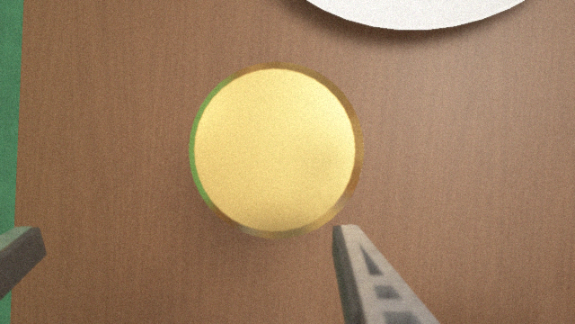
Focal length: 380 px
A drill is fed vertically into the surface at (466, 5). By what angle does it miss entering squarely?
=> 23 degrees
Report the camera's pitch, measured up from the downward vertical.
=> 6 degrees
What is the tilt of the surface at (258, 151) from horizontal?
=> 0 degrees
